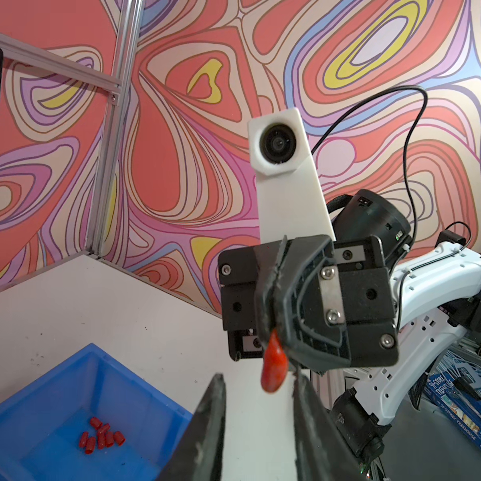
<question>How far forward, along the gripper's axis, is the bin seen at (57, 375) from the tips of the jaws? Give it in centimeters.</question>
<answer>18.1 centimeters</answer>
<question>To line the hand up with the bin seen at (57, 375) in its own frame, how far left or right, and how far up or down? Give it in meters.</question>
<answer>left: 0.267 meters, down: 0.230 meters</answer>
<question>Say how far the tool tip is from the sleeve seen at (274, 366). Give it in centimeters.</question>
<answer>1.3 centimeters</answer>
